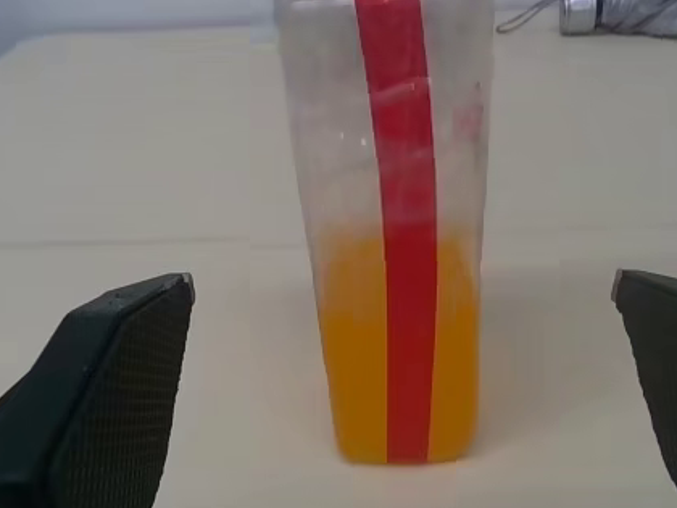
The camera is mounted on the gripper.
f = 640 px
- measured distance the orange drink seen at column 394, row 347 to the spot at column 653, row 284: 80 millimetres
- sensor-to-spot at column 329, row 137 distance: 132 millimetres
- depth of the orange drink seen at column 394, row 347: 162 millimetres
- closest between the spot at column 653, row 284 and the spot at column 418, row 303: the spot at column 653, row 284
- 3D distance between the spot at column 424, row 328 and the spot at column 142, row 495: 92 millimetres
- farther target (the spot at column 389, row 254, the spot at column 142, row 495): the spot at column 389, row 254
